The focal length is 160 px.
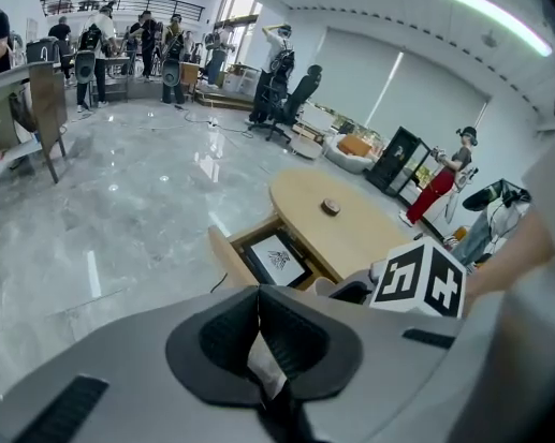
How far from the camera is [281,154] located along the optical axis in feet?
6.212

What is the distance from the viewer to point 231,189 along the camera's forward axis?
1079mm

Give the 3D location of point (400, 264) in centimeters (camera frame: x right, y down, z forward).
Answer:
(12.2, 4.4, 14.1)

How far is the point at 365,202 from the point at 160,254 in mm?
896

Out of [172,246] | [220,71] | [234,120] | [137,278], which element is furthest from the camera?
[220,71]

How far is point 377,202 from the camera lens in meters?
2.112

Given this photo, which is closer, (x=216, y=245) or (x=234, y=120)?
(x=216, y=245)

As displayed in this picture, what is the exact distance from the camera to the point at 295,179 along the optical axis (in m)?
0.519

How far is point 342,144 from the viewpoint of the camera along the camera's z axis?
2.623m

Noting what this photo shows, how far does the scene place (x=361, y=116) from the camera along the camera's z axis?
2.767 meters

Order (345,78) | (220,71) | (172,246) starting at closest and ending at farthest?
(172,246) < (345,78) < (220,71)

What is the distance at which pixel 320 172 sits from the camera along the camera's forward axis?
65.5 centimetres

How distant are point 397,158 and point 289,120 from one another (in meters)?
1.862

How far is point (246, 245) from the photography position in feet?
1.258

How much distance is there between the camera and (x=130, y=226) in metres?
0.597

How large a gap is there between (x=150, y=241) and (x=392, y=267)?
2.729 feet

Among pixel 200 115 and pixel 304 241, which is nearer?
pixel 304 241

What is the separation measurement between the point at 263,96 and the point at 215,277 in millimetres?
2392

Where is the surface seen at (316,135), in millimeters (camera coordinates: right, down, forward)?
(805, -1697, 2957)

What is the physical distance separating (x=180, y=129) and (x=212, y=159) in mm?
742

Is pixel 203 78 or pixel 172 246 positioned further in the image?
pixel 203 78

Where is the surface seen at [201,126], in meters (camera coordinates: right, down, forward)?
(-0.938, -1.201, 1.681)

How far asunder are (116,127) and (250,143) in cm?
156.9
